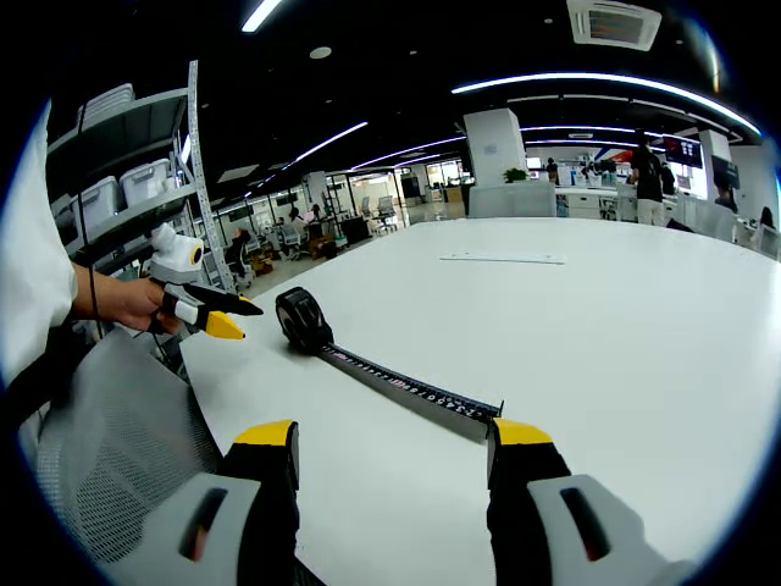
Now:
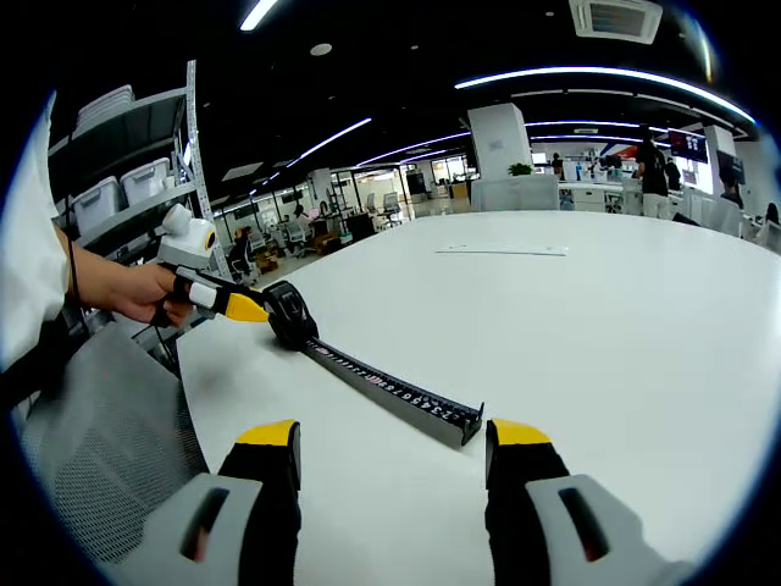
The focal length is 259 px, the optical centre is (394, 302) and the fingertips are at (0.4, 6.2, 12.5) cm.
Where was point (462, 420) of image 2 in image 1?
[485, 416]
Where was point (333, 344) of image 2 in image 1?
[349, 350]
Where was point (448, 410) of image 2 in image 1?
[471, 409]
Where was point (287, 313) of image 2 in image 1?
[304, 319]
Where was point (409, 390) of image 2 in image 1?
[432, 391]
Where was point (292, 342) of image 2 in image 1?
[307, 347]
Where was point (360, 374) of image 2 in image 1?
[382, 378]
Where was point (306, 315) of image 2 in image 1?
[322, 321]
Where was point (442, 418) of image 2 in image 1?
[466, 415]
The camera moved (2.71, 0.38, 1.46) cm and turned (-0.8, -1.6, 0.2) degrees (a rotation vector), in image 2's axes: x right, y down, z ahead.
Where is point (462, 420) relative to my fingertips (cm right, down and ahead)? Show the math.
Same point in image 1: (485, 416)
Lens distortion: too large to triangulate
Estimated depth ≈ 15.8 cm
Right of the camera ≈ 4.6 cm
Down from the camera ≈ 8.0 cm
From the fingertips = (right, down, depth) - fingertips = (4.6, 8.0, 15.8) - (0.4, 6.2, 12.5) = (4.2, 1.8, 3.3) cm
Between the fingers? no
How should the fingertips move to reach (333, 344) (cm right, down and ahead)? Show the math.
Same point in image 1: (349, 350)
Lens distortion: small
Corrected for the turn = (349, 350) rotated by (0.8, 1.6, -0.2) degrees = (357, 346)
Parallax in x = 357 - 333 = 24 px
Pixels from centre = 357 - 394 = -37 px
Depth = (focal length · move right - pixels from centre · move ahead) / parallax = (259 · 2.71 - (-37) · 1.46) / 24 = (701.89 - (-54.02)) / 24 = 755.91 / 24 = 31.5 cm
Right of the camera ≈ -7.6 cm
Down from the camera ≈ 5.3 cm
From the fingertips = (right, down, depth) - fingertips = (-7.6, 5.3, 31.5) - (0.4, 6.2, 12.5) = (-8.0, -0.9, 19.0) cm
Between the fingers? no
